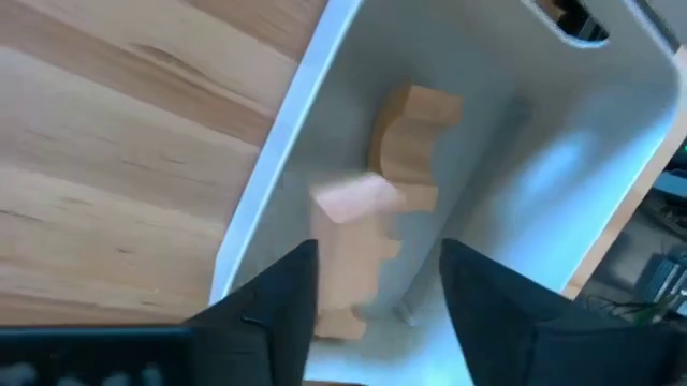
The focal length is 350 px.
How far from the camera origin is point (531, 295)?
6.9cm

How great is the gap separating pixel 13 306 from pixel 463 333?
196 millimetres

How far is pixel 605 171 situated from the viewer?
158 mm

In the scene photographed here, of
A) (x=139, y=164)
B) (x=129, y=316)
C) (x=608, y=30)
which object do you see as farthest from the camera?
(x=129, y=316)

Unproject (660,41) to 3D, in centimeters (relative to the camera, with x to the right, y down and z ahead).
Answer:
(11.3, -5.6, 12.6)

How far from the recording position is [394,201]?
17.1cm

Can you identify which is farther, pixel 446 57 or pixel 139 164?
pixel 446 57

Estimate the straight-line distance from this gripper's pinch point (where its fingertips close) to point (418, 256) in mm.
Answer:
125

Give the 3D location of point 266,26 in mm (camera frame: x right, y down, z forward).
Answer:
(-37, -75, 154)

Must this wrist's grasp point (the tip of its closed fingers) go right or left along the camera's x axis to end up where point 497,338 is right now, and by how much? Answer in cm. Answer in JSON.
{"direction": "right", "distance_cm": 2.0}

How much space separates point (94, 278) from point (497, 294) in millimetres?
181

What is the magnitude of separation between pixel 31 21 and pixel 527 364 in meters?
0.188

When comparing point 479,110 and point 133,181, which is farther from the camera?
point 479,110

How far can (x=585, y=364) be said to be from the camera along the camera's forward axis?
49 mm

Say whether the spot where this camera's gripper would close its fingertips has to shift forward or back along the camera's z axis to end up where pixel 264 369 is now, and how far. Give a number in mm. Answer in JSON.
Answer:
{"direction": "back", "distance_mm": 51}

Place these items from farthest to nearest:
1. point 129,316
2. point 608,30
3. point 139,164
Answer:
point 129,316 → point 139,164 → point 608,30

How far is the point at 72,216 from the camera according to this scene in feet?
0.504

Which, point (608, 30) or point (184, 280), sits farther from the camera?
point (184, 280)

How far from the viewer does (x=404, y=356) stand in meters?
0.212

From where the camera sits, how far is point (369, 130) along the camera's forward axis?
0.186m

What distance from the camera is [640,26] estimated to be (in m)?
0.123

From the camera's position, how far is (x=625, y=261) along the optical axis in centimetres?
170.4

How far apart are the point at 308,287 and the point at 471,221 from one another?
154 mm

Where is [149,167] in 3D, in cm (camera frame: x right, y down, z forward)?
(-9.2, -1.2, 15.8)

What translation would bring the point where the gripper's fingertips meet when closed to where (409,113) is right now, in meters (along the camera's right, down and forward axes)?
(0.017, -0.056, 0.051)

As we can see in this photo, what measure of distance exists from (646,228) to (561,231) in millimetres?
2025

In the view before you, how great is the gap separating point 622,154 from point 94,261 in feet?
0.813
